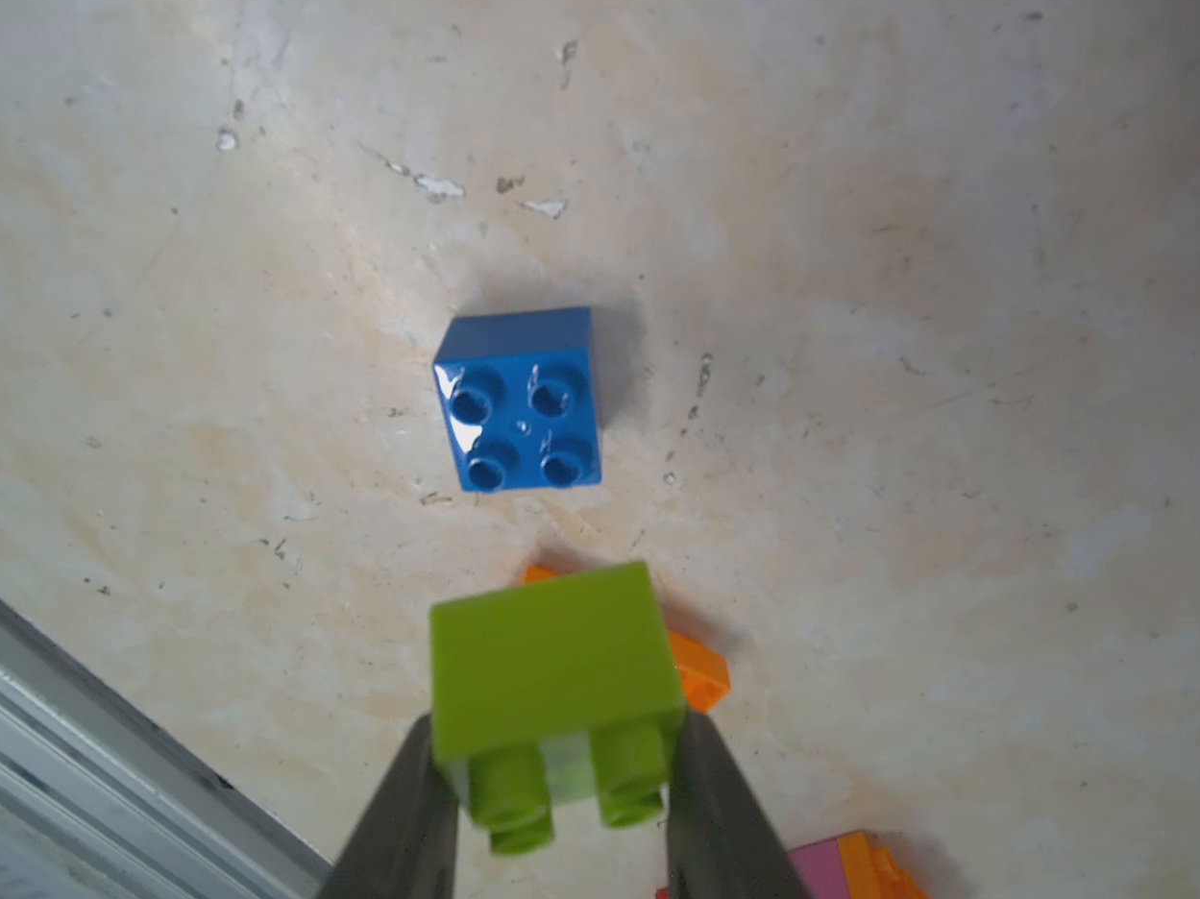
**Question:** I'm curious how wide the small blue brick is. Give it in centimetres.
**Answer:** approximately 3.1 centimeters

